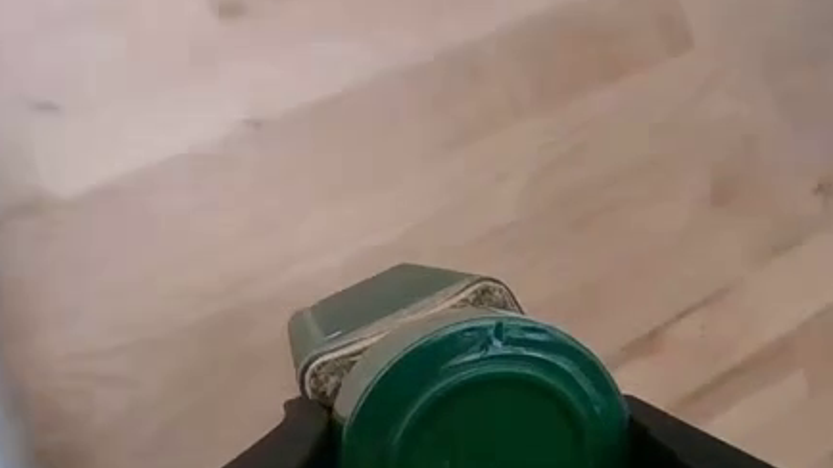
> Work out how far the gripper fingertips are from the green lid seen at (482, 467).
0.8 in
